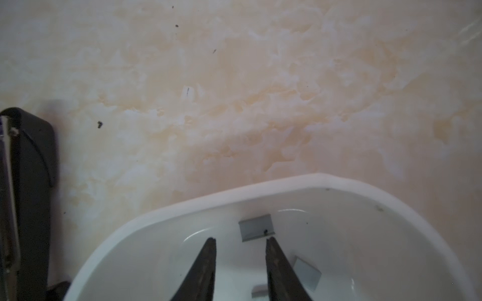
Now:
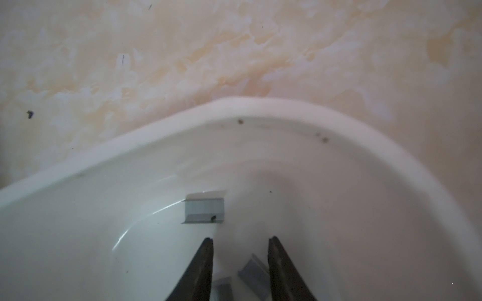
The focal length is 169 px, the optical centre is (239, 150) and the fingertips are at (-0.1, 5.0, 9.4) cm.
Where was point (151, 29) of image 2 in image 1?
[214, 70]
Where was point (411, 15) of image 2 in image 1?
[423, 99]
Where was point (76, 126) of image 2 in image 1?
[142, 142]
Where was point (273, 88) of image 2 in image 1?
[313, 138]
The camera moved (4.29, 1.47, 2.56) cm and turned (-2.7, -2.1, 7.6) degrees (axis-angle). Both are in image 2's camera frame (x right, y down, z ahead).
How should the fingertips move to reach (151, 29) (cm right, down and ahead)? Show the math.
Same point in image 1: (214, 70)
Lens distortion: small
Corrected for the turn = (214, 70) rotated by (2.7, 2.1, -7.6) degrees = (209, 64)
Parallax in x = 209 − 151 = 58 px
Pixels from centre = 209 − 239 = -30 px
Depth = (focal length × move right − pixels from centre × move ahead) ÷ parallax = (169 × 4.29 − (-30) × 2.56) ÷ 58 = (725.01 − (-76.8)) ÷ 58 = 801.81 ÷ 58 = 13.8 cm
Right of the camera ≈ -7.2 cm
Down from the camera ≈ -9.3 cm
From the fingertips = (right, down, depth) − fingertips = (-7.2, -9.3, 13.8) − (-0.1, 5.0, 9.4) = (-7.1, -14.3, 4.4) cm
Is that point where the fingertips would close? no
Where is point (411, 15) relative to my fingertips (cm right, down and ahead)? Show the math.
Same point in image 1: (423, 99)
Lens distortion: small, but non-square pixels can throw off triangulation
Depth ≈ 11.2 cm
Right of the camera ≈ 11.4 cm
Down from the camera ≈ -8.4 cm
From the fingertips = (right, down, depth) − fingertips = (11.4, -8.4, 11.2) − (-0.1, 5.0, 9.4) = (11.5, -13.4, 1.8) cm
Is that point where the fingertips would close? no
